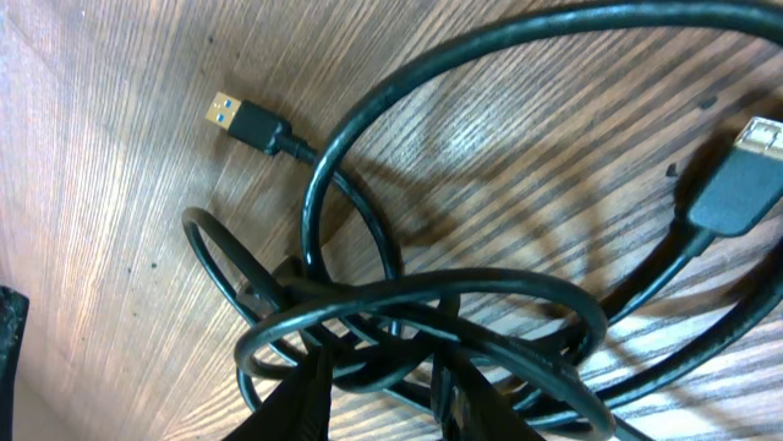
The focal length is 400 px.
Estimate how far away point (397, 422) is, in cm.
19.7
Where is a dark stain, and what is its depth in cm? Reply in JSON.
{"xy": [707, 103], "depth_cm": 9.0}
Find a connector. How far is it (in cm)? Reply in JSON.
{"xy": [732, 200], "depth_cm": 8.8}
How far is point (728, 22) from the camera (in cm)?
8.1
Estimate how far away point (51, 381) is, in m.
0.508
